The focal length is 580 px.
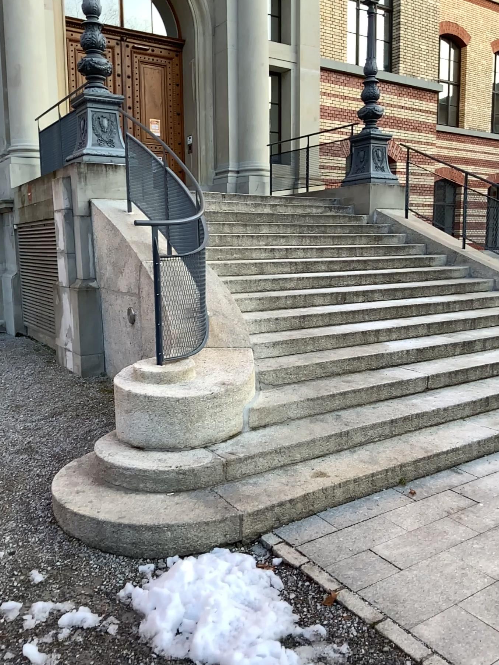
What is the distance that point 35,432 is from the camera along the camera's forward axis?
4.49m

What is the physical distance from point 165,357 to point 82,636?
74.5 inches

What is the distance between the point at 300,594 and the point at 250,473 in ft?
2.94

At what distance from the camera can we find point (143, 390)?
3.40 metres

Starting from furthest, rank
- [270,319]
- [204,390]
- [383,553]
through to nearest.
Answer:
1. [270,319]
2. [204,390]
3. [383,553]

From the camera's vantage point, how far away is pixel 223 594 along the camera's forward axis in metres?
2.48

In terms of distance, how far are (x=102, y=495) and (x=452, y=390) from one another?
2823 millimetres

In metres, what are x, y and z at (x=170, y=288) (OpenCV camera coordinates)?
(-0.51, -0.28, 3.76)

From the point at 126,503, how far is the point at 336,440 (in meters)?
1.42

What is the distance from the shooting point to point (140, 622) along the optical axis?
2.40 m

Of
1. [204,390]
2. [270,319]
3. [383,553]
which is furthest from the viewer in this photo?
[270,319]

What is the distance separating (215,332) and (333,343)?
109 centimetres

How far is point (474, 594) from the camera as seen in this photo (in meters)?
2.56

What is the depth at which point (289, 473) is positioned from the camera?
11.2 ft

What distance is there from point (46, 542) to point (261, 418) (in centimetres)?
148

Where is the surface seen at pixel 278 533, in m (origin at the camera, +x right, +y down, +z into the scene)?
(0.15, 1.06, 3.08)

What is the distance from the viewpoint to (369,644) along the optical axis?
2.29 m

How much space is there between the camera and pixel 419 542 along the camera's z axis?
2.97 m

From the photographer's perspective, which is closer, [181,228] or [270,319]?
[181,228]

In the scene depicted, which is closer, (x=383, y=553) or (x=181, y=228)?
(x=383, y=553)

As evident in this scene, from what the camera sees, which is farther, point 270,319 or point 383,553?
point 270,319

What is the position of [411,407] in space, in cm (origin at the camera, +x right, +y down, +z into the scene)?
(118, 55, 428)

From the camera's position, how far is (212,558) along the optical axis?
2.77 m
